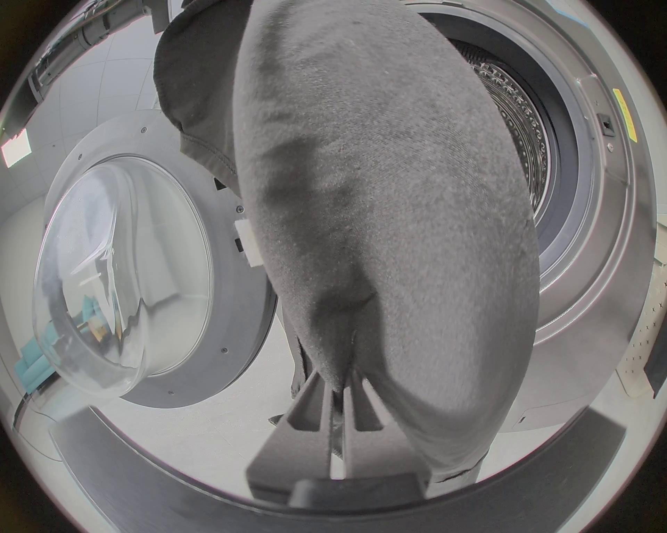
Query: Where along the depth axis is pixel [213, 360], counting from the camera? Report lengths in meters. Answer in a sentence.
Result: The camera is separated from pixel [213, 360] by 0.196 m.
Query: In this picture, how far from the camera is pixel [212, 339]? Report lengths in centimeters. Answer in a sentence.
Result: From where the picture was taken, pixel [212, 339] is about 19.3 cm away.
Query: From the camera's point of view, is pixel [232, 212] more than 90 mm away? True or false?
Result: True
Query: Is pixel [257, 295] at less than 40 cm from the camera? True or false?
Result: True
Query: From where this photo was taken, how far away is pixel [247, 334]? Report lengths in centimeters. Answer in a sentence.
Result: The distance from the camera to pixel [247, 334] is 21.2 cm.
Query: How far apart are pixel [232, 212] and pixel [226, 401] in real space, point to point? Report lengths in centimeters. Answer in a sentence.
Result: The distance of pixel [232, 212] from pixel [226, 401] is about 61.2 cm.
